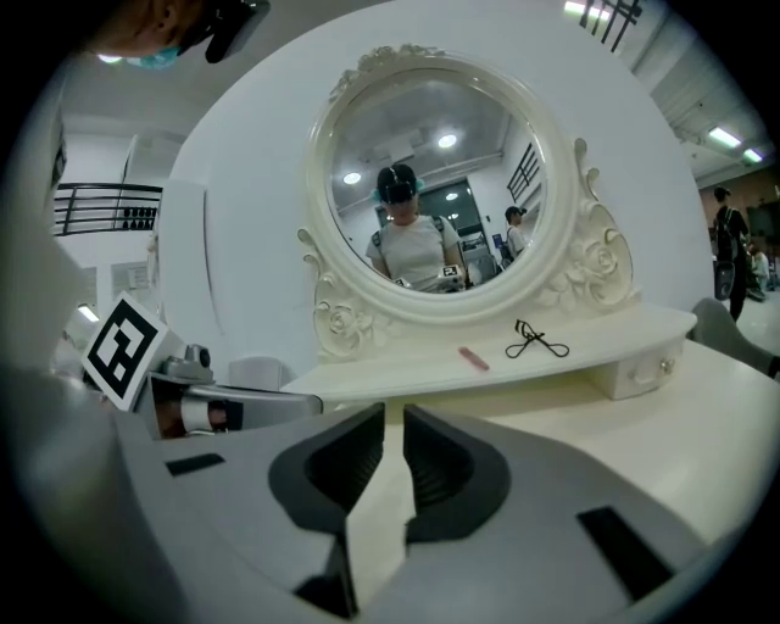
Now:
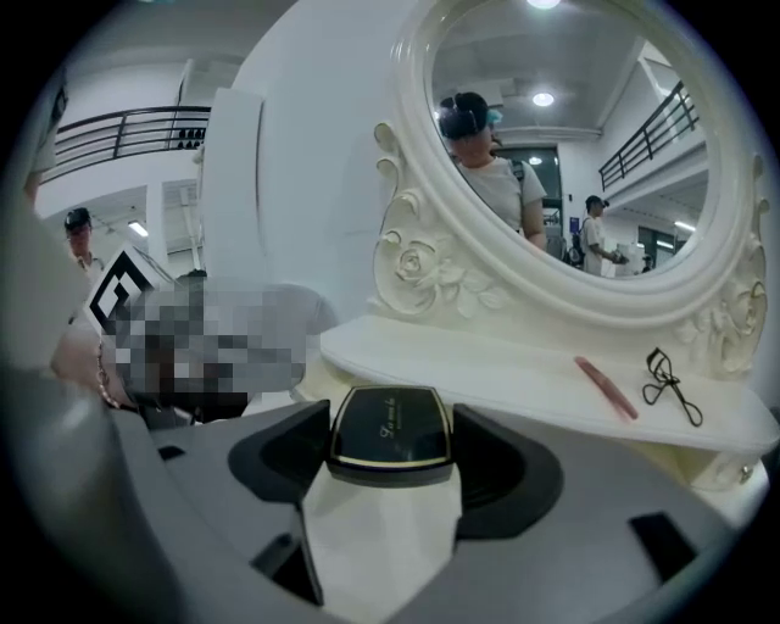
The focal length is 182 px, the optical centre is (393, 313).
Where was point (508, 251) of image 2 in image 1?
[391, 299]
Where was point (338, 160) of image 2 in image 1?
[276, 250]
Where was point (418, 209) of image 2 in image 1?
[334, 284]
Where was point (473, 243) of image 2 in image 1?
[370, 299]
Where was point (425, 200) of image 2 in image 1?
[337, 278]
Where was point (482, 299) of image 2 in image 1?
[388, 332]
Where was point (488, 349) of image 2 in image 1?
[400, 363]
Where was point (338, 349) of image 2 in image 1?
[300, 390]
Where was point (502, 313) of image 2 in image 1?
[403, 337]
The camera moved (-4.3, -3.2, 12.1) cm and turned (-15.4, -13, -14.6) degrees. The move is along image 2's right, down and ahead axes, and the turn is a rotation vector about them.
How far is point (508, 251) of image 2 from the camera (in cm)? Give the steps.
Match in image 1: (391, 299)
Lens distortion: too large to triangulate
Depth by eye ≈ 17.6 cm
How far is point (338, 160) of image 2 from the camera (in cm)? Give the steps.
Match in image 1: (276, 250)
Lens distortion: too large to triangulate
Depth by eye ≈ 33.6 cm
